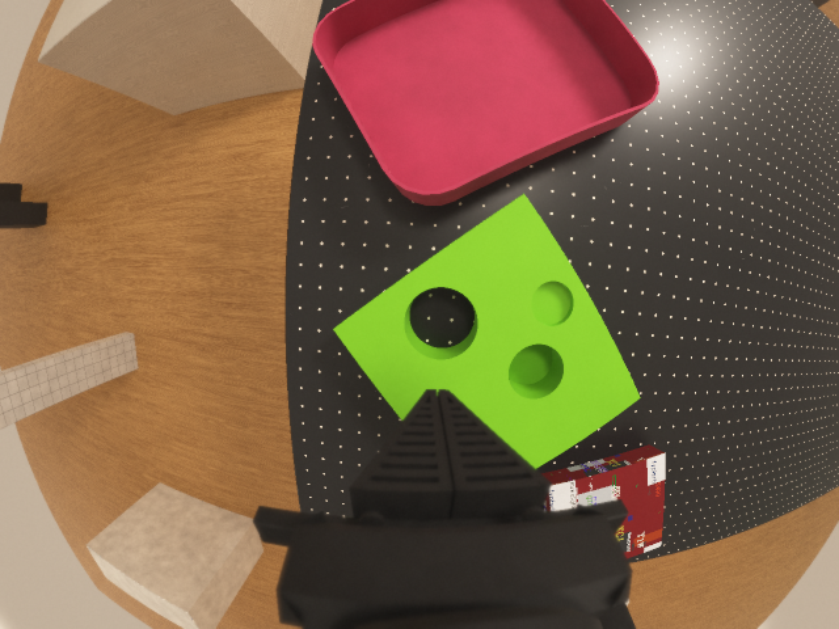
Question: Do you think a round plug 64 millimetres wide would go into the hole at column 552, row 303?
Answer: No.

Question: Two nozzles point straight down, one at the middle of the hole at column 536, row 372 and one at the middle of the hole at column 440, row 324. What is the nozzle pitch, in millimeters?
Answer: About 74 millimetres.

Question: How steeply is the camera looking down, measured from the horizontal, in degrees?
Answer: About 79°.

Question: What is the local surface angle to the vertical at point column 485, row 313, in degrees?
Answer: About 90°.

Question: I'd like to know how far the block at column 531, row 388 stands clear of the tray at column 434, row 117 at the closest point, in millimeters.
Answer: About 20 millimetres.

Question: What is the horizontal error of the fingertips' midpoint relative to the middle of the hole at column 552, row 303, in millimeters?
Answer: About 77 millimetres.

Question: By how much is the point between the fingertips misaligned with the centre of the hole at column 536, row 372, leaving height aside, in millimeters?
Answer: About 69 millimetres.

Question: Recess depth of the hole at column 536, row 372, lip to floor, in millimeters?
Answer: About 29 millimetres.

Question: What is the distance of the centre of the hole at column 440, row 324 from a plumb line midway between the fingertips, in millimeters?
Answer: About 10 millimetres.

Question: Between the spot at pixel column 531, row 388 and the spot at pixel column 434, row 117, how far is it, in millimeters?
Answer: About 216 millimetres.

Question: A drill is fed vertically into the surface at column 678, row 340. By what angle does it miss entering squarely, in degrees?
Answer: About 0°.

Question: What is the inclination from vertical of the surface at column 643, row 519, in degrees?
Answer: About 75°.

